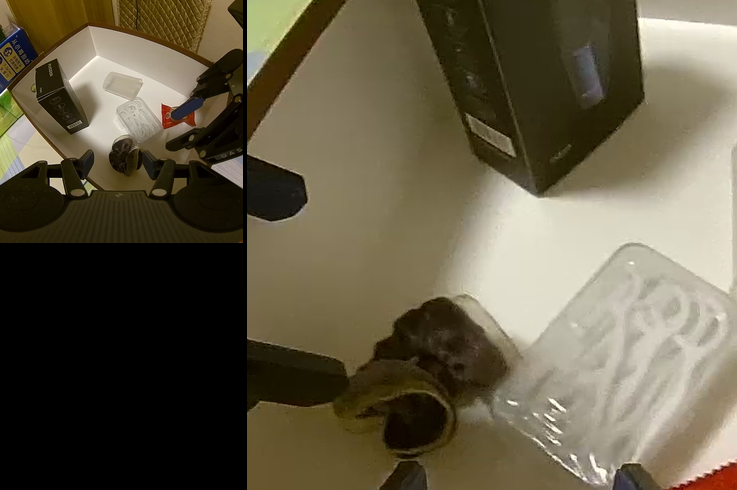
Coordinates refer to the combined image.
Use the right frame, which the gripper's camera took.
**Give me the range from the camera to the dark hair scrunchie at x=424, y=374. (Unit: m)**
0.216m

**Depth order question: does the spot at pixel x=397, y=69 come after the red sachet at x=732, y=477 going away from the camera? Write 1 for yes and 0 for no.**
1

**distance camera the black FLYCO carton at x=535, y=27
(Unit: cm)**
23.4cm

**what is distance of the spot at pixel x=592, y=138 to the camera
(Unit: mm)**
297mm

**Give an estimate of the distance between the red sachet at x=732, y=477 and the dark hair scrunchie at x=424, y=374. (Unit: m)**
0.107m

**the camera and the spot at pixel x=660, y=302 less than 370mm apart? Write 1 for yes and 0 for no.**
1

